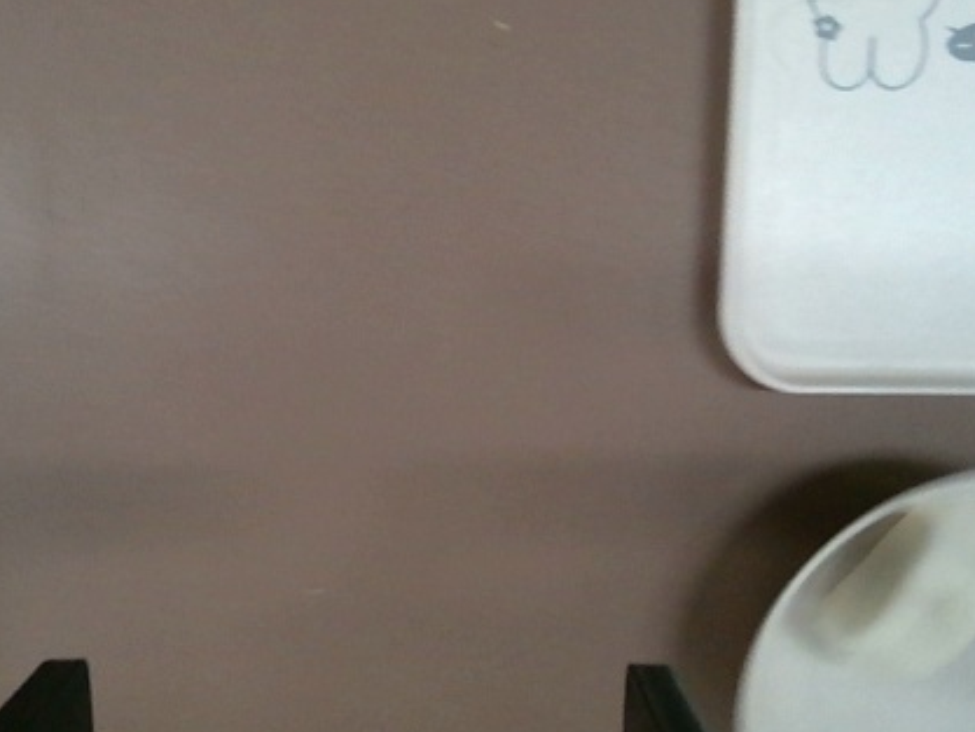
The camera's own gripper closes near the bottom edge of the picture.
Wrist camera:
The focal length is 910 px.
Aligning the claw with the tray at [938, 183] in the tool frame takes twenty-two centimetres right and twelve centimetres up.
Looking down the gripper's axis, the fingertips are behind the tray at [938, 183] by twenty centimetres.
